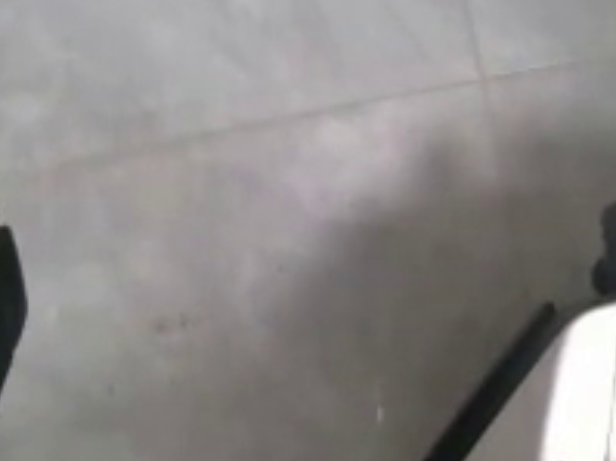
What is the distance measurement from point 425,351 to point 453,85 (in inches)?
7.33

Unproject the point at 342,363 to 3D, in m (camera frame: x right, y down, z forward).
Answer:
(0.023, 0.093, 0.710)

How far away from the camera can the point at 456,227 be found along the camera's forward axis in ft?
2.34

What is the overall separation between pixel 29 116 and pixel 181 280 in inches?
6.24

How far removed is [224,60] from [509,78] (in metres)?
0.20

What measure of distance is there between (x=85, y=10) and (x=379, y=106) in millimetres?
219

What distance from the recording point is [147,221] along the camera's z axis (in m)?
0.72

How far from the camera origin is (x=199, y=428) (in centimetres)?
71.5

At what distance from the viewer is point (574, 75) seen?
71.4cm

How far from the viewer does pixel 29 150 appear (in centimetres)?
73.1

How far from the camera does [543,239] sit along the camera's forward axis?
70.9 centimetres

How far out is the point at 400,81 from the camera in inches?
28.28

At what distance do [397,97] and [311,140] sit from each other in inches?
2.65

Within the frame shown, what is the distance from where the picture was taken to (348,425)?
2.332 ft

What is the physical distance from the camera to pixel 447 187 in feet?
2.34

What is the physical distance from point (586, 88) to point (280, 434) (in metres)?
0.32

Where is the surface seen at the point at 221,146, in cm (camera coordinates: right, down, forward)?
(-6.1, -5.8, 72.2)

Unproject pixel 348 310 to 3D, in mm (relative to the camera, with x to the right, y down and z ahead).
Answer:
(28, 57, 714)
